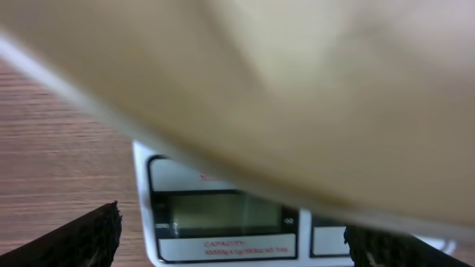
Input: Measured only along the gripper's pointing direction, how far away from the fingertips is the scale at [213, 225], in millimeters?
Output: Approximately 11 mm
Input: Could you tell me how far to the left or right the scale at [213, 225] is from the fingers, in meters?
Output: Left 0.010 m
